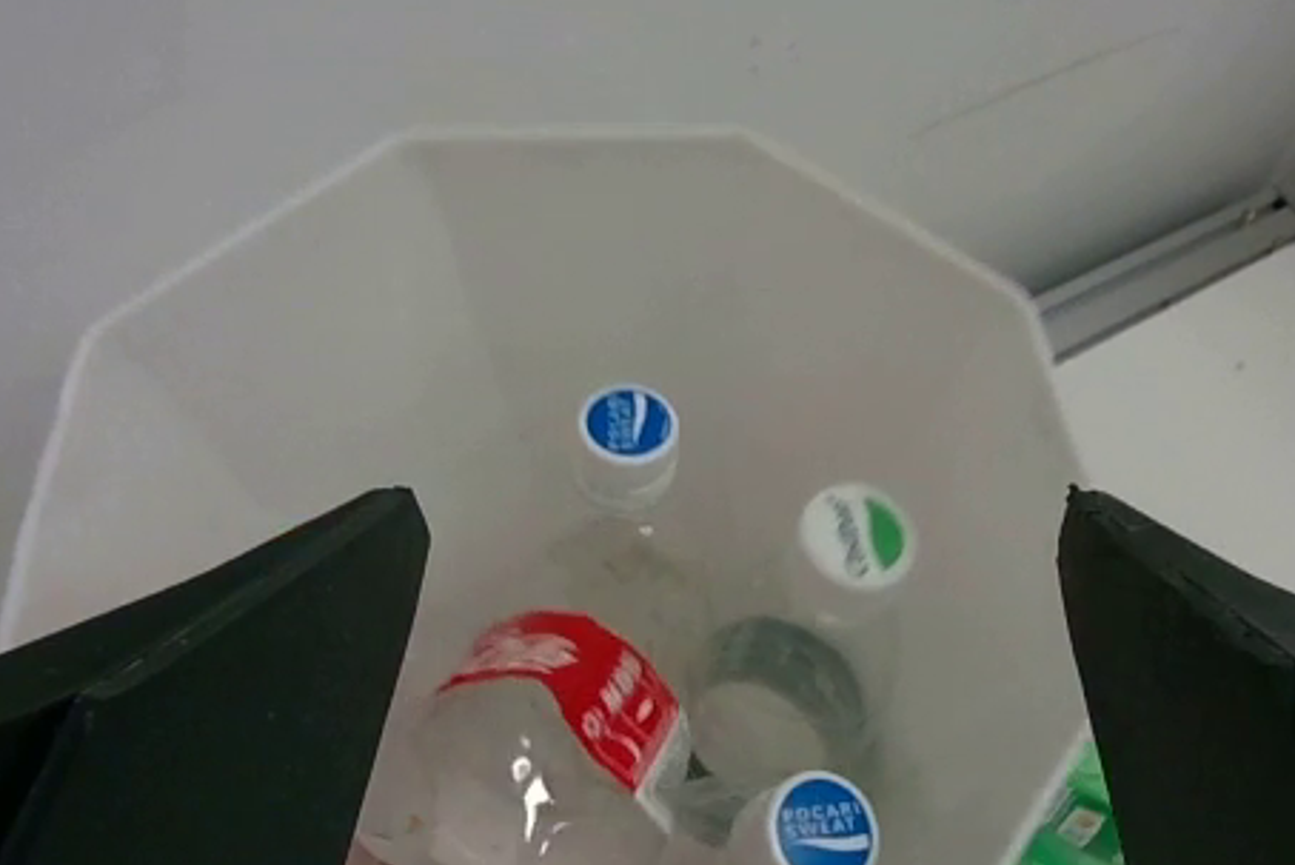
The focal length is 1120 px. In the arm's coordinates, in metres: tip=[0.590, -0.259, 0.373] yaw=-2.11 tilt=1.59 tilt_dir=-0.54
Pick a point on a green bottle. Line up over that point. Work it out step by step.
Green bottle: pixel (1071, 860)
Where the gripper would land: (696, 851)
Error right in the image ≈ 0.145 m
Error up in the image ≈ 0.055 m
Image right, in the arm's axes = (cos(yaw), sin(yaw)) = (cos(-2.11), sin(-2.11)) = (-0.513, -0.858)
Image up, in the arm's axes = (-sin(yaw), cos(yaw)) = (0.858, -0.513)
Move = error right × image right + error up × image up = 0.145 × (-0.513, -0.858) + 0.055 × (0.858, -0.513) = (-0.027, -0.153) m
Target = tip + move = (0.590, -0.259) + (-0.027, -0.153) = (0.563, -0.412) m
Length of the move = √((-0.027)² + (-0.153)²) = 0.155 m
Already lined up (within 0.02 m)? 0.155 ≥ 0.02, so no
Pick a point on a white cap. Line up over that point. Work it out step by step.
White cap: pixel (805, 835)
Where the gripper would land: (696, 851)
Error right in the image ≈ 0.021 m
Error up in the image ≈ -0.004 m
Image right, in the arm's axes = (cos(yaw), sin(yaw)) = (cos(-2.11), sin(-2.11)) = (-0.513, -0.858)
Image up, in the arm's axes = (-sin(yaw), cos(yaw)) = (0.858, -0.513)
Move = error right × image right + error up × image up = 0.021 × (-0.513, -0.858) + (-0.004) × (0.858, -0.513) = (-0.014, -0.016) m
Target = tip + move = (0.590, -0.259) + (-0.014, -0.016) = (0.576, -0.275) m
Length of the move = √((-0.014)² + (-0.016)²) = 0.021 m
Already lined up (within 0.02 m)? 0.021 ≥ 0.02, so no
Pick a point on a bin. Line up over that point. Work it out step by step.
Bin: pixel (412, 326)
Where the gripper would land: (696, 851)
Error right in the image ≈ -0.085 m
Error up in the image ≈ 0.132 m
Image right, in the arm's axes = (cos(yaw), sin(yaw)) = (cos(-2.11), sin(-2.11)) = (-0.513, -0.858)
Image up, in the arm's axes = (-sin(yaw), cos(yaw)) = (0.858, -0.513)
Move = error right × image right + error up × image up = -0.085 × (-0.513, -0.858) + 0.132 × (0.858, -0.513) = (0.157, 0.005) m
Target = tip + move = (0.590, -0.259) + (0.157, 0.005) = (0.747, -0.254) m
Length of the move = √(0.157² + 0.005²) = 0.157 m
Already lined up (within 0.02 m)? 0.157 ≥ 0.02, so no
